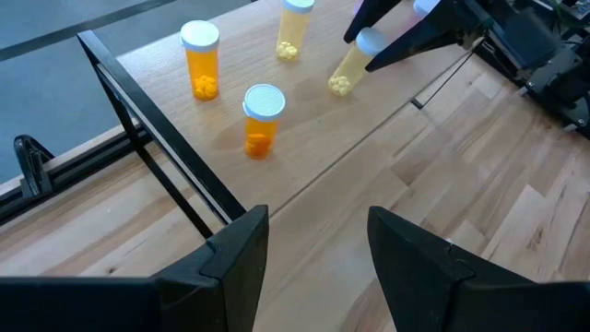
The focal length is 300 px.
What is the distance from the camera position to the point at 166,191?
363 millimetres

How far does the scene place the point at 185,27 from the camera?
0.206 metres

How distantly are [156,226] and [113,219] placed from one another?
0.047 meters

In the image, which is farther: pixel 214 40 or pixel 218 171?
pixel 218 171

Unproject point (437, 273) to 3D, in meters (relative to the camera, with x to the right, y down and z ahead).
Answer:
(0.031, 0.023, 0.066)

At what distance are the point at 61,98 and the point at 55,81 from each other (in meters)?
0.099

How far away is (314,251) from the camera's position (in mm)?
365

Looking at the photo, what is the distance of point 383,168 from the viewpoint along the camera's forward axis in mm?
440

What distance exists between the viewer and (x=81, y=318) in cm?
3.5

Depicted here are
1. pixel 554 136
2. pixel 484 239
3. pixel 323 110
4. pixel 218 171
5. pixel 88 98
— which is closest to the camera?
pixel 218 171

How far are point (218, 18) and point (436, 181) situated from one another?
36.7 centimetres

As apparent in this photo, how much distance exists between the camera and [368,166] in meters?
0.436

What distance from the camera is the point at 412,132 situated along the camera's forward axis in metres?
0.482

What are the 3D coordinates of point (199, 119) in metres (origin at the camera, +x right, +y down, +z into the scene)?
(-0.080, -0.041, 0.246)

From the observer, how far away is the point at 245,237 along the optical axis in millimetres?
77

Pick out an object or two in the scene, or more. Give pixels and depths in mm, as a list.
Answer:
- shelf (313, 129): 263 mm
- yellow bottle (348, 66): 262 mm

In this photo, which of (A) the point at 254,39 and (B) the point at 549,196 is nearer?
(A) the point at 254,39

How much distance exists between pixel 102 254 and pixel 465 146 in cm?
53.3
